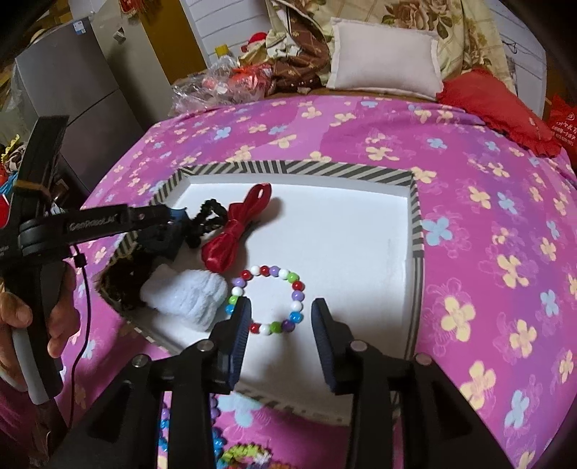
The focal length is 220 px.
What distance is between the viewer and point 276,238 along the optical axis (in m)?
0.224

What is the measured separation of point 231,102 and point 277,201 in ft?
2.179

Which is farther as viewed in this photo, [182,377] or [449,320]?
[449,320]

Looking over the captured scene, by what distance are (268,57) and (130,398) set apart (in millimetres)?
987

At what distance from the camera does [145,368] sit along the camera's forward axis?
0.061 meters

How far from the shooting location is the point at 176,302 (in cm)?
15.9

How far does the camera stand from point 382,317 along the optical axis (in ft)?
0.503

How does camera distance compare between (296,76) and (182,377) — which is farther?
(296,76)

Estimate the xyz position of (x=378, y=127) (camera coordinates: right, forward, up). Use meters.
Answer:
(0.165, 0.298, 0.196)

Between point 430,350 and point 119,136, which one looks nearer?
point 430,350

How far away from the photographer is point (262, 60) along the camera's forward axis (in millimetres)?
669

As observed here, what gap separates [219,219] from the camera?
0.808 ft

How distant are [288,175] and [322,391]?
0.749ft

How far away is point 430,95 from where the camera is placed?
441 millimetres

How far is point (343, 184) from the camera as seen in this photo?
23.6 cm

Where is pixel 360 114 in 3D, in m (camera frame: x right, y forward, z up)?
(0.158, 0.351, 0.257)

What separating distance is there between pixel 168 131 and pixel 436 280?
2.600 feet

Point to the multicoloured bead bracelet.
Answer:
(267, 299)

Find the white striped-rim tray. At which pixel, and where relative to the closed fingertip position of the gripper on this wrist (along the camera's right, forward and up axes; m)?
(414, 231), offset (0.115, 0.034, 0.050)
